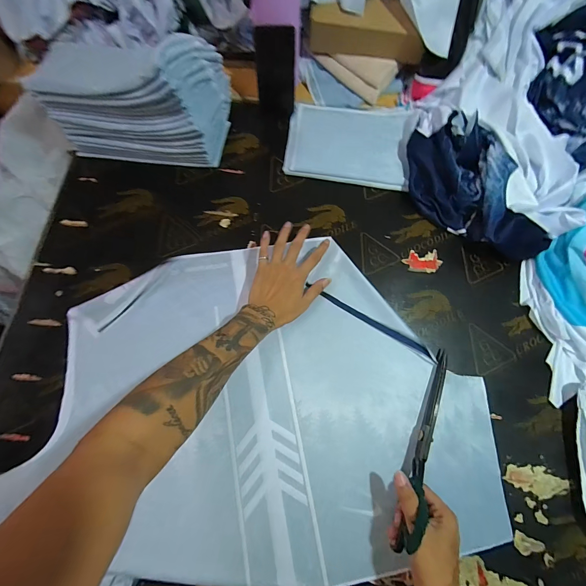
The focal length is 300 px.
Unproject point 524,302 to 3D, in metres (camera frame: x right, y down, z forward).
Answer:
(0.425, 0.017, 0.547)

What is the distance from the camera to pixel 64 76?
511 mm

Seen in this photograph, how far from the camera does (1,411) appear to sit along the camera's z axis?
0.494 m

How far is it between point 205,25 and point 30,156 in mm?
492

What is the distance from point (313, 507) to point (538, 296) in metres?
0.531

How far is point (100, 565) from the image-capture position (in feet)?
0.651

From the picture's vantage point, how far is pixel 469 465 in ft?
1.549

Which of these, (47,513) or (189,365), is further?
(189,365)

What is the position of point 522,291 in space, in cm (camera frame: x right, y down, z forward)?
(43.2, -0.3, 56.0)

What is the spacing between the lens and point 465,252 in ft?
1.909

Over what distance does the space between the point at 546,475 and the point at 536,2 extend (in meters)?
0.819

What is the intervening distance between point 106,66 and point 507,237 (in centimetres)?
78.6

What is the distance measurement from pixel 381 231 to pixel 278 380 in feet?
1.154

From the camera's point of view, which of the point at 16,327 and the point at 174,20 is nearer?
the point at 16,327

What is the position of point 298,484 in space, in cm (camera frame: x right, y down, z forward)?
(0.8, 29.5, 45.8)

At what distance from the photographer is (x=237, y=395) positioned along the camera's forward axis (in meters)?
0.498

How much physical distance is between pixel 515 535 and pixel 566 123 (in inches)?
28.00

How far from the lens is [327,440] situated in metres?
0.479

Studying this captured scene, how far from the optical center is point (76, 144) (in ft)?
1.998

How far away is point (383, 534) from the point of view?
437 millimetres

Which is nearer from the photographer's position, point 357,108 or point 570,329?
point 570,329

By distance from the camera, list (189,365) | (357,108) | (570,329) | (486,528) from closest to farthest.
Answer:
(189,365), (486,528), (570,329), (357,108)

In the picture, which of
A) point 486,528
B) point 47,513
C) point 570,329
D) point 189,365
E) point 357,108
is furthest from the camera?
point 357,108
